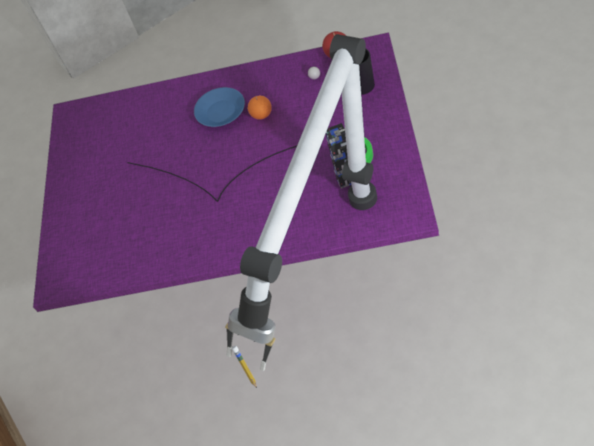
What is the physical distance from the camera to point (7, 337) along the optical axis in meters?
2.860

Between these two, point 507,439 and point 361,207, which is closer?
point 361,207

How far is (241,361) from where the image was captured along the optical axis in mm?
1576

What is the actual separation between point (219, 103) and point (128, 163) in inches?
11.82

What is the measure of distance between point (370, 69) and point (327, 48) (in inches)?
6.66

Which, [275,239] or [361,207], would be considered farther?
[361,207]

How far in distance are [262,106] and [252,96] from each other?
113 millimetres

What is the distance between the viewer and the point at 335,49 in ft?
5.331

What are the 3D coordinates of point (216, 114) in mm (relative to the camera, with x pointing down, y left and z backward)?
(-299, 221, -2228)

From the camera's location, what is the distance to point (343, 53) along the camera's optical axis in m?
1.611

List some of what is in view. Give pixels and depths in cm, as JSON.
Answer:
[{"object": "pencil", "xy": [244, 366], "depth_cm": 158.0}, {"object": "box", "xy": [338, 151], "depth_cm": 189.6}]

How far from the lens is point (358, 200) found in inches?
76.20

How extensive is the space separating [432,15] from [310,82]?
1.345 metres

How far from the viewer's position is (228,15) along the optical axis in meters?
3.615

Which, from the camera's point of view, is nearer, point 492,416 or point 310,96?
point 310,96

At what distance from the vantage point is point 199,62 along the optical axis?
11.415 ft

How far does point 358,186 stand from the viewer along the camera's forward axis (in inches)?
74.93

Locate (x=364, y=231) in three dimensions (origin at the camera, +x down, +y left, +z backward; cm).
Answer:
(2.0, -15.9, -192.4)
